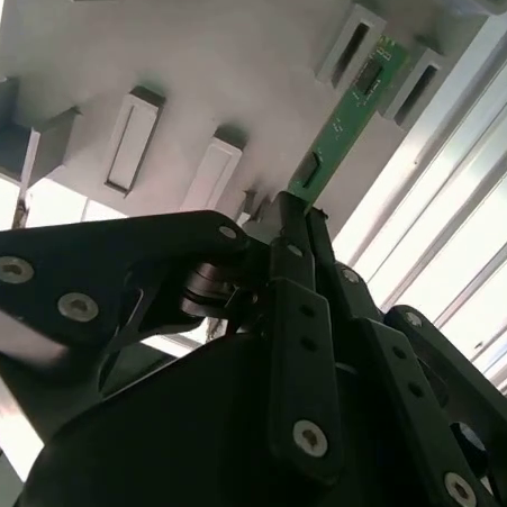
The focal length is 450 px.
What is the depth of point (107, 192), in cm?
25.9
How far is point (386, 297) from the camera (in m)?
0.30
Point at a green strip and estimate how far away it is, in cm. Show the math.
Position in the image: (356, 105)
Edge pixels: (298, 196), (397, 44)
Size in pixels = sqrt((397 - 298)^2 + (196 - 44)^2) = 181 px
Real size ≈ 6.4 cm
Depth = focal length * real size / size in pixels = 450 * 6.4 / 181 = 15.9 cm
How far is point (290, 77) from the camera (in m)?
0.22
